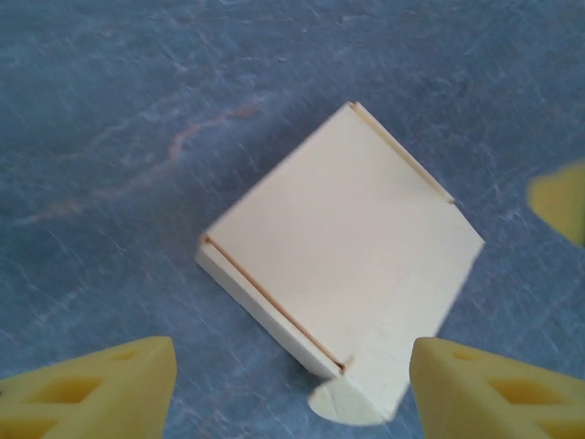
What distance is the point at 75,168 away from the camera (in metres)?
0.214

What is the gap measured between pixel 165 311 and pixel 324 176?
124mm

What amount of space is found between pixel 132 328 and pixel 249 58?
21.6 cm

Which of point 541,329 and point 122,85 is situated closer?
point 122,85

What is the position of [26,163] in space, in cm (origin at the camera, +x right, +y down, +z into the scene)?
(-15.1, -3.3, 20.6)

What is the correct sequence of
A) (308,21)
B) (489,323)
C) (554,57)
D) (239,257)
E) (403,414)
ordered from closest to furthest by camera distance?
1. (239,257)
2. (403,414)
3. (489,323)
4. (308,21)
5. (554,57)

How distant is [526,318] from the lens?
1.010 ft

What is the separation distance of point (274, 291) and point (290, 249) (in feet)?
0.083

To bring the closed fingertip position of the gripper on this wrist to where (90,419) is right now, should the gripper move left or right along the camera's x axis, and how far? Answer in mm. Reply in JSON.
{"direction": "left", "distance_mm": 33}

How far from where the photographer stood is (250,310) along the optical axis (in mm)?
212

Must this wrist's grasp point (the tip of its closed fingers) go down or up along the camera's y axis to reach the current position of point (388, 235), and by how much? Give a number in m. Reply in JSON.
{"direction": "up", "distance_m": 0.025}

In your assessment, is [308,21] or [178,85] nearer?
[178,85]

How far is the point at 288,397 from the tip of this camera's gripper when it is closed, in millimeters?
145

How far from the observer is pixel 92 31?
246 millimetres

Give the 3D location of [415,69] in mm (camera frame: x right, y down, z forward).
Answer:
(127, -151, 357)

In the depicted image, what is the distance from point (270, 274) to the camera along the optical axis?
19.3cm

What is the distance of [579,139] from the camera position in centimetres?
42.8

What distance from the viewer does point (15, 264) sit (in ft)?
0.621

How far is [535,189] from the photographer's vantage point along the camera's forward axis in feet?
0.587

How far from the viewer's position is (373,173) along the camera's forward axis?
23.9 cm

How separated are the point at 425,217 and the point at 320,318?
105 millimetres

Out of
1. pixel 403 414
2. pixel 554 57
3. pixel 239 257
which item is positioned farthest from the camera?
pixel 554 57

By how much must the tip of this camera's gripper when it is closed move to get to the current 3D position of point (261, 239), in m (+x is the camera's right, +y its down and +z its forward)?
(-0.016, -0.024, 0.104)

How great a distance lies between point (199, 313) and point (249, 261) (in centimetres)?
5.3

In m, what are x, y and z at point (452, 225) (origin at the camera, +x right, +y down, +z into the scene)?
(0.115, 0.004, 0.250)

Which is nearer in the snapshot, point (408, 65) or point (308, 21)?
point (308, 21)

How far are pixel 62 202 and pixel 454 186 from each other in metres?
0.307
